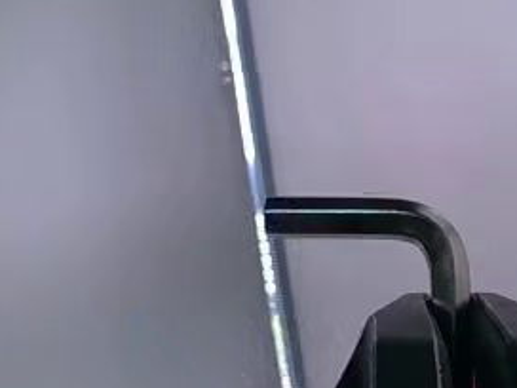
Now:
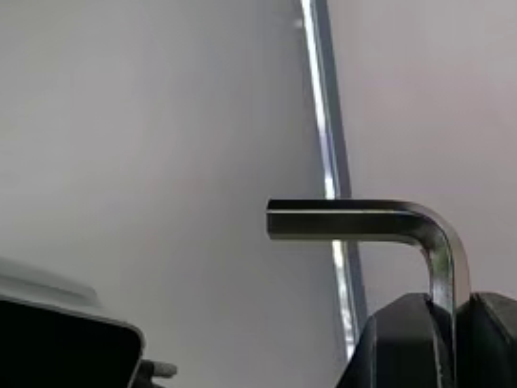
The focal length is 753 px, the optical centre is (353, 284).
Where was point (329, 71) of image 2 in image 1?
[256, 110]
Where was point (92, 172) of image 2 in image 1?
[18, 214]
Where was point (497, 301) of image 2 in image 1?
on the gripper
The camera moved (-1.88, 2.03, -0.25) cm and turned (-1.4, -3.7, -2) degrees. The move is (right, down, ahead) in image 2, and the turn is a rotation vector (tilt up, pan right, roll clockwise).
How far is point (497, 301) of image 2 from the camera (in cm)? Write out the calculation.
Match in image 1: it moves with the camera, so can't triangulate
Depth: about 9.6 cm
